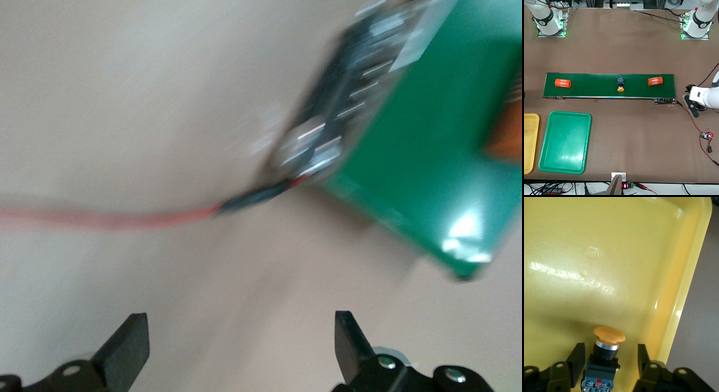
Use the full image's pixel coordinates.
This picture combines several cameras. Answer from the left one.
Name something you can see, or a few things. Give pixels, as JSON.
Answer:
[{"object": "wire", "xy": [106, 219]}]

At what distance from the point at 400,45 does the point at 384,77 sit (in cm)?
2.4

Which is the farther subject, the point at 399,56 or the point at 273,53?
the point at 273,53

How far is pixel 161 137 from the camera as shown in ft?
0.712

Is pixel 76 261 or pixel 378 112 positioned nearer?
pixel 378 112

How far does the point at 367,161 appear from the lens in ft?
0.615

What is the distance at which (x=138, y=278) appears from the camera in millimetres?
234

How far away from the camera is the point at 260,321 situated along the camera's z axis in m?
0.272

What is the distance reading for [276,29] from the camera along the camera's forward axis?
0.222 meters

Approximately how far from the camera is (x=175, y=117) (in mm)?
217

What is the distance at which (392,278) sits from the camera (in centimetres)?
30.3

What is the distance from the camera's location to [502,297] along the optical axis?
35.5 centimetres

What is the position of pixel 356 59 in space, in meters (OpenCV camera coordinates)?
(0.057, -0.086, 0.194)

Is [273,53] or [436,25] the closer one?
[436,25]

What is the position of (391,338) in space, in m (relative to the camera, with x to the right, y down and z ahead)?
(0.130, 0.141, 0.320)

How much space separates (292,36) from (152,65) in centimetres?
10.1

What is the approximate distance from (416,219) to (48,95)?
0.809 ft

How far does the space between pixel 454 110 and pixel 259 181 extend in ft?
0.453
